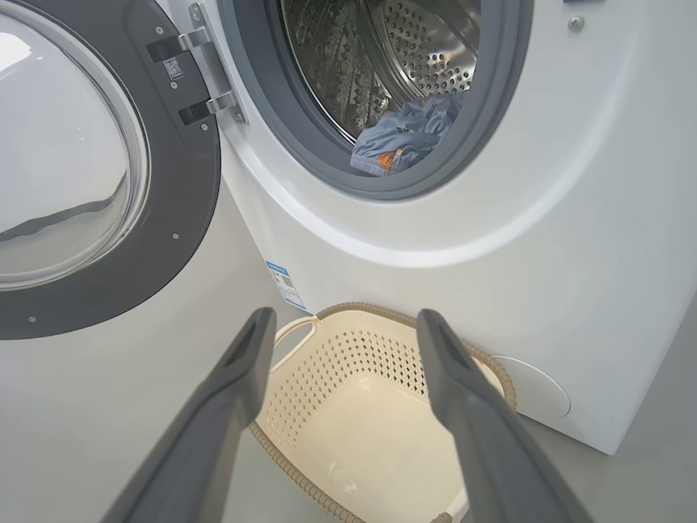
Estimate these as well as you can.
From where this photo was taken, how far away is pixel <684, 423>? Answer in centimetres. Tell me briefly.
The camera's distance to pixel <684, 423> comes out to 42.3 cm.
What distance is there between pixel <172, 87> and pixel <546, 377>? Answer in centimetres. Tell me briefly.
The estimated distance from pixel <546, 377> to pixel <172, 87> is 54.7 cm.
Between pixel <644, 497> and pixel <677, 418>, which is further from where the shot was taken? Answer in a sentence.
In this photo, of pixel <677, 418> and pixel <644, 497>, the more distant one is pixel <677, 418>.
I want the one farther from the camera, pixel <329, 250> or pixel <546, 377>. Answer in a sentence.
Between pixel <329, 250> and pixel <546, 377>, the more distant from the lens is pixel <329, 250>.
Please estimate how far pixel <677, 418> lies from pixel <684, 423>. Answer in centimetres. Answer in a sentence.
In the real scene, pixel <677, 418> and pixel <684, 423> are separated by 0.9 cm, point to point.
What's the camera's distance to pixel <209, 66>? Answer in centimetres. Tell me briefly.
The distance from the camera to pixel <209, 66> is 45.2 cm.
